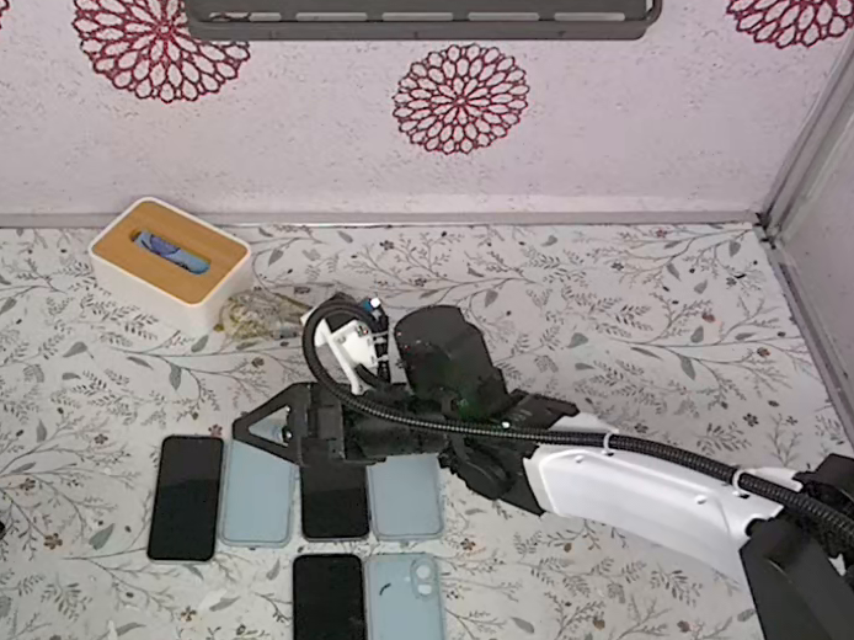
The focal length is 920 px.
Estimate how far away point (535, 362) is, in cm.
109.9
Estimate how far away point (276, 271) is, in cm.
118.5
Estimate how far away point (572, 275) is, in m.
1.186
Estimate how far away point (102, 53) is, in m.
1.078
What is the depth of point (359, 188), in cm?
125.6
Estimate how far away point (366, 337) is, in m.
0.797
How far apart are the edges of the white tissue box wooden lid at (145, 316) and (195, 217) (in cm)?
15.0
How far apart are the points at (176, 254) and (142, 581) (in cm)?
41.0
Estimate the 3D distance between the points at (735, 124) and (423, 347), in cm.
71.4
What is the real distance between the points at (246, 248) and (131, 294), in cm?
15.1
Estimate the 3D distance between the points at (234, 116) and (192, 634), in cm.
61.8
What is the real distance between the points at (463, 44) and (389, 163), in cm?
19.5
